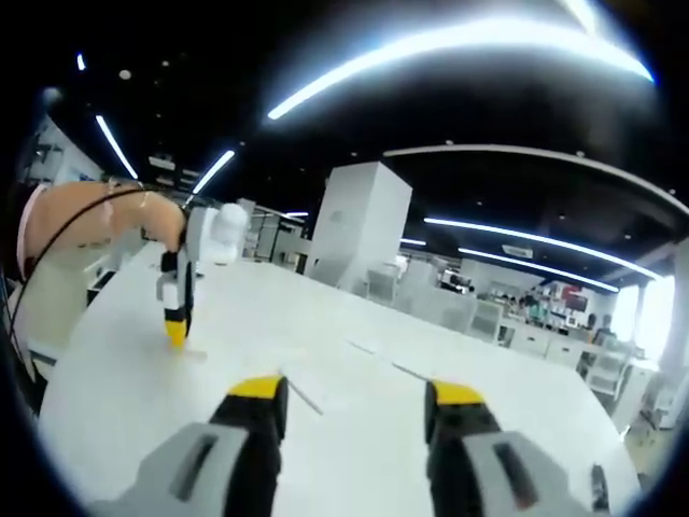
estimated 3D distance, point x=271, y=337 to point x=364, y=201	2.938 meters
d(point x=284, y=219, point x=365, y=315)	4.905 meters
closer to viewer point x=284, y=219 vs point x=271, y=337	point x=271, y=337
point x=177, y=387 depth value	0.169 meters
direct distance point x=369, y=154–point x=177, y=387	3.521 meters
